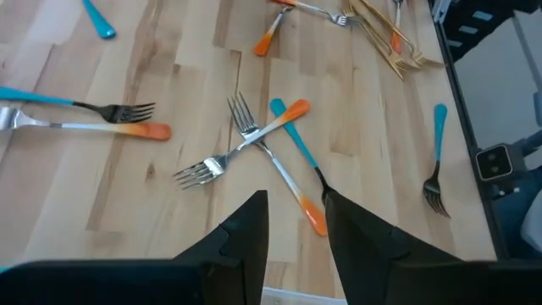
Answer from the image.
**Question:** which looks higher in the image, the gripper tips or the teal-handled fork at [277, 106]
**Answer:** The teal-handled fork at [277, 106]

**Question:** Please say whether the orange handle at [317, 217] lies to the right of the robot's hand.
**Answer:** Yes

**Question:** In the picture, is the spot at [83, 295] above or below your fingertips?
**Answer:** Below

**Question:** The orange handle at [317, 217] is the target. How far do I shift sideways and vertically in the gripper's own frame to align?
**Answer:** Right: 41 mm; down: 125 mm

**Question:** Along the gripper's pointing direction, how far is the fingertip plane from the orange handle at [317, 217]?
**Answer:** 184 mm

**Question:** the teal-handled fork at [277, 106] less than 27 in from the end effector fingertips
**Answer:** Yes

